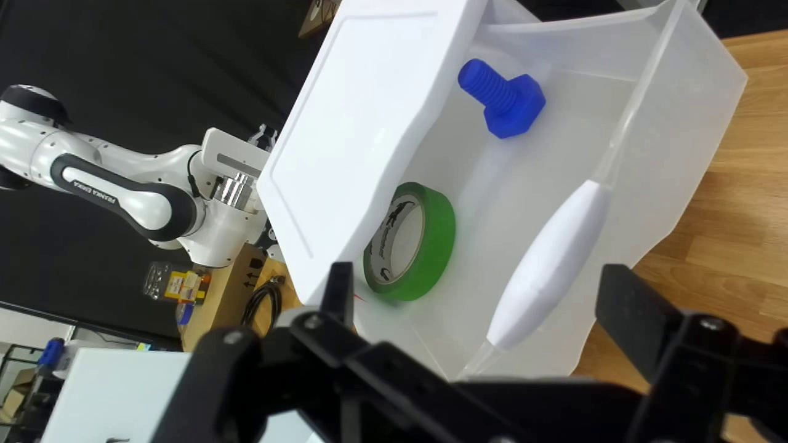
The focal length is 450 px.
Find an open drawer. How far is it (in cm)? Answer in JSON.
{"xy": [591, 117], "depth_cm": 30.0}
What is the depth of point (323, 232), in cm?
38.6
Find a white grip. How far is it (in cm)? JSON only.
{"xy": [551, 267], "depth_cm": 20.7}
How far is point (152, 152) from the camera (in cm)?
192.8
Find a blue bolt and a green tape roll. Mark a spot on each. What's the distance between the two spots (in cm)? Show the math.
Blue bolt: pixel (514, 104), depth ≈ 34.5 cm
Green tape roll: pixel (434, 246), depth ≈ 37.2 cm
Offset across the image ≈ 12.4 cm
Depth offset = 37.2 - 34.5 = 2.7 cm
Total distance = √(offset across the image² + depth offset²) = √(12.4² + 2.7²) = 12.7 cm
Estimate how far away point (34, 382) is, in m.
3.990
